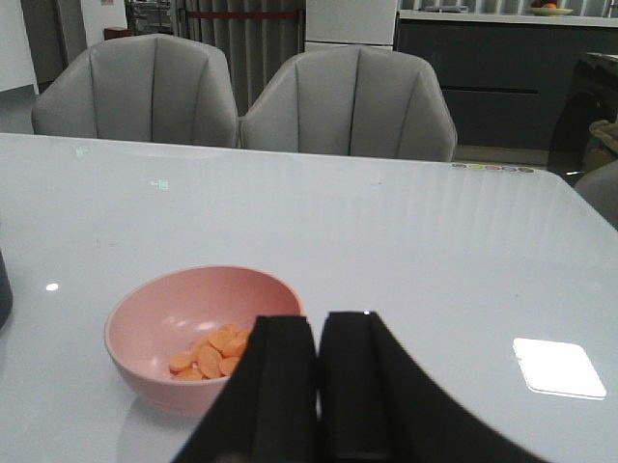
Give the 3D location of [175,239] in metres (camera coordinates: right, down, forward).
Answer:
(-0.157, 0.023, 0.571)

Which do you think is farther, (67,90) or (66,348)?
(67,90)

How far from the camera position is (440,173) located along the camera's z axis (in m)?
0.812

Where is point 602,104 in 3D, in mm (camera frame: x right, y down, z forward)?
(1075, -421, 1743)

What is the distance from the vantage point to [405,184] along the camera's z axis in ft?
2.497

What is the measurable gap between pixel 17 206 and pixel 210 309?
402mm

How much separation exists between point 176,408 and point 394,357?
0.247 m

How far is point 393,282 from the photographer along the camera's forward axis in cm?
49.9

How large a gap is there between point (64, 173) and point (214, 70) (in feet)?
1.626

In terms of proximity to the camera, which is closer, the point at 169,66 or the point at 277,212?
the point at 277,212

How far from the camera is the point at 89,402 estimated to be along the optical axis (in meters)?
0.343

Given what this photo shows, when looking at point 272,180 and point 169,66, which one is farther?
point 169,66

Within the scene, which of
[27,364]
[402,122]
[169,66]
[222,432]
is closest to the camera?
[222,432]

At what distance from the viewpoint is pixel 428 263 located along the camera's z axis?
0.536m

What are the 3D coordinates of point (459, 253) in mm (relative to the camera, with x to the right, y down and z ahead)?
(180, 39, 562)

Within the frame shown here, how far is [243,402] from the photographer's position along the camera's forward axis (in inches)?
3.16

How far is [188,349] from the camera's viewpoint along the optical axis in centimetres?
38.0

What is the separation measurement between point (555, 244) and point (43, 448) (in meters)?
0.567

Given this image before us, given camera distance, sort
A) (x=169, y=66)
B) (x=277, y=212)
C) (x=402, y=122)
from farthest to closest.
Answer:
(x=169, y=66)
(x=402, y=122)
(x=277, y=212)

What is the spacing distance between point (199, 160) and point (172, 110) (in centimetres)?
40.2

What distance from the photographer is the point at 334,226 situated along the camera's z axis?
61.6cm

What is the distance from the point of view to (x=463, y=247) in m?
0.575

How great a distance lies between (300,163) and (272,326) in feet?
2.444
